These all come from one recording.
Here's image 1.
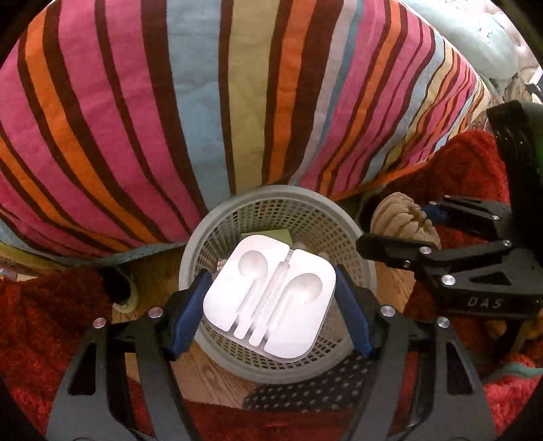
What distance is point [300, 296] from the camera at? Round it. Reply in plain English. The distance from the camera to point [300, 296] comes out to 4 inches.
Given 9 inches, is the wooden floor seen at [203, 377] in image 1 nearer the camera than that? no
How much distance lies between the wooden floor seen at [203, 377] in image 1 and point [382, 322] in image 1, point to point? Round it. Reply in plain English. The wooden floor seen at [203, 377] in image 1 and point [382, 322] in image 1 are 17 inches apart.
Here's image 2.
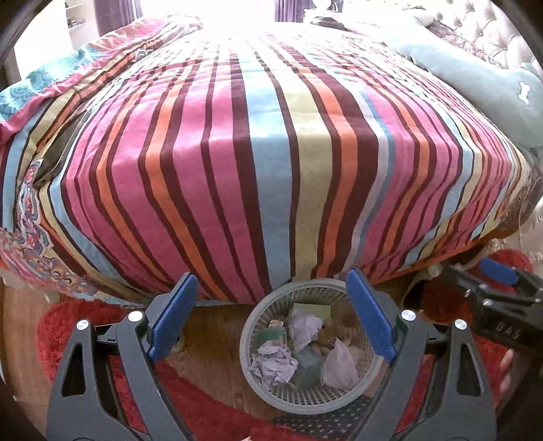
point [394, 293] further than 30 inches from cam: no
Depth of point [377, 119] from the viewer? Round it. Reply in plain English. The scene depth at point [377, 119] is 7 inches.
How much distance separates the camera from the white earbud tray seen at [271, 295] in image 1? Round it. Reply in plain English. The distance between the lens and the white earbud tray seen at [271, 295] in image 1 is 4 inches.
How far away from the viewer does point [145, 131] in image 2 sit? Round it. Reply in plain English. Along the camera's viewing axis, point [145, 131] in image 2 is 6 inches out.
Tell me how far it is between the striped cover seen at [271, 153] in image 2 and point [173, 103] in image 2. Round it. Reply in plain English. The straight-line distance between the striped cover seen at [271, 153] in image 2 and point [173, 103] in image 2 is 5 inches.
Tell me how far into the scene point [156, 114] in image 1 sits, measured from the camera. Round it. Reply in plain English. The range from the camera to point [156, 114] in image 1 is 4 inches.
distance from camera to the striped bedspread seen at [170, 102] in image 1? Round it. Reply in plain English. The depth of the striped bedspread seen at [170, 102] in image 1 is 4 inches.
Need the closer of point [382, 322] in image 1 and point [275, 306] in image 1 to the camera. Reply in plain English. Of the two, point [382, 322] in image 1 and point [275, 306] in image 1, the one nearest the camera is point [382, 322] in image 1.
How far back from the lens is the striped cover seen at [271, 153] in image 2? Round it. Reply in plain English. Relative to the camera, the striped cover seen at [271, 153] in image 2 sits at a depth of 6 inches.
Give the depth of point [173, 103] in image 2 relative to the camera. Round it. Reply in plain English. Point [173, 103] in image 2 lies at roughly 7 inches from the camera.
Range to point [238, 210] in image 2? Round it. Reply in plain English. The distance from the camera to point [238, 210] in image 2 is 8 inches.
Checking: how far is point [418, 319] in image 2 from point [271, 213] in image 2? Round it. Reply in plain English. The straight-line distance between point [418, 319] in image 2 and point [271, 213] in image 2 is 6 inches.
